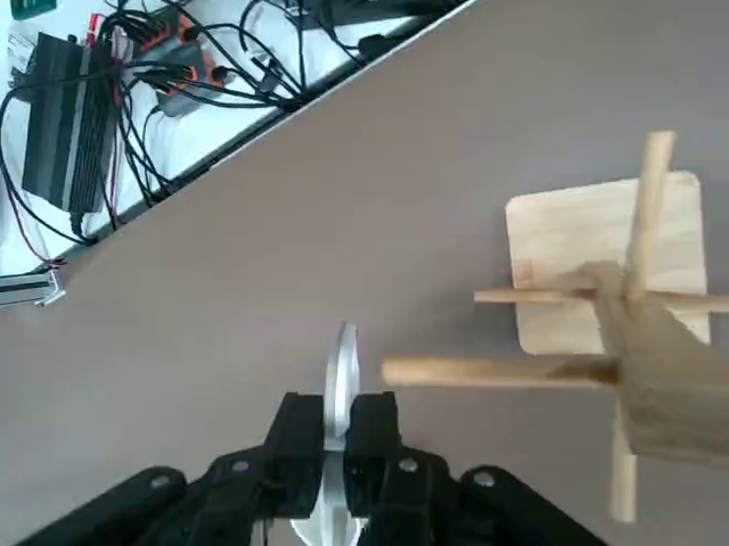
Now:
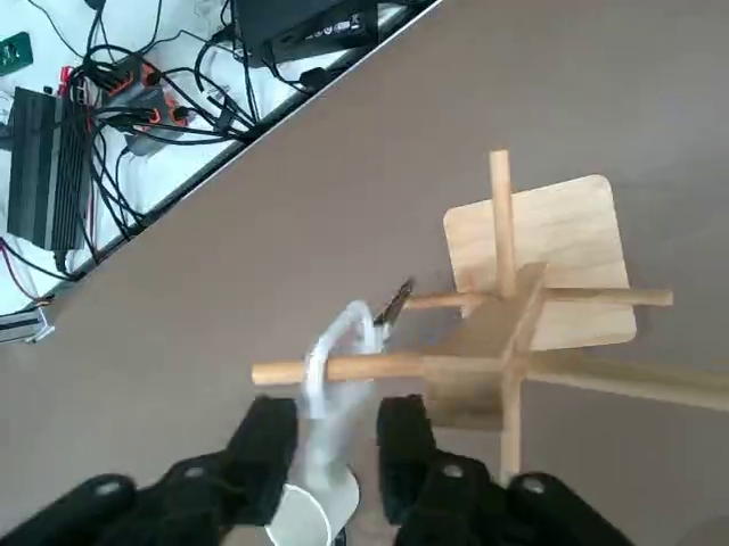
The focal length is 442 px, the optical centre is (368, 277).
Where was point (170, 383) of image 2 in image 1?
[187, 359]
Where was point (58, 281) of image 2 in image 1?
[72, 244]
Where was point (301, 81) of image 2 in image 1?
[359, 47]
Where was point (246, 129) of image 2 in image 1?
[290, 95]
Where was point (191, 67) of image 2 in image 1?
[236, 24]
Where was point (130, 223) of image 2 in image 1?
[154, 188]
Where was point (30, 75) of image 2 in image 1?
[53, 20]
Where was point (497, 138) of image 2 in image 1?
[572, 124]
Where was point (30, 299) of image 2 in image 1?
[41, 261]
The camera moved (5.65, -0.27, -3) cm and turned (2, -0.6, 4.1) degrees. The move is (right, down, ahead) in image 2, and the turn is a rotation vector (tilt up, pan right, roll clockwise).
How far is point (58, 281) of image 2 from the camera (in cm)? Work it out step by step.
In image 1: (72, 244)
Lens distortion: small
With the camera's turn undone = (72, 244) rotated by (-2, 0.6, -4.1) degrees = (78, 281)
Shift in x = 78 − 58 = 20 px
Pixels from centre = 78 − 368 = -290 px
Depth = (focal length × move right − pixels from centre × move ahead) / shift = (442 × 5.65 − (-290) × (-3)) / 20 = (2497.3 − 870) / 20 = 1627.3 / 20 = 81.4 cm
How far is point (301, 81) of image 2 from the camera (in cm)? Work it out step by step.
In image 1: (359, 47)
Lens distortion: small
With the camera's turn undone = (359, 47) rotated by (-2, 0.6, -4.1) degrees = (348, 67)
Shift in x = 348 − 301 = 47 px
Pixels from centre = 348 − 368 = -20 px
Depth = (focal length × move right − pixels from centre × move ahead) / shift = (442 × 5.65 − (-20) × (-3)) / 47 = (2497.3 − 60) / 47 = 2437.3 / 47 = 51.9 cm
